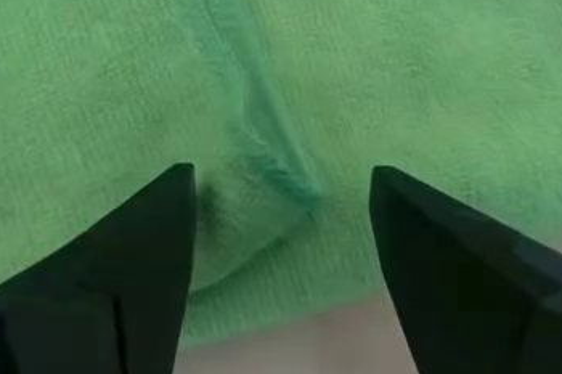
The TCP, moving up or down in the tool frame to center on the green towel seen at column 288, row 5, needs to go 3.4 cm up.
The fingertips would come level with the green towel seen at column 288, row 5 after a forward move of 4.2 cm.
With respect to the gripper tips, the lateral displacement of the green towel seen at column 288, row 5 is 0.6 cm to the right.
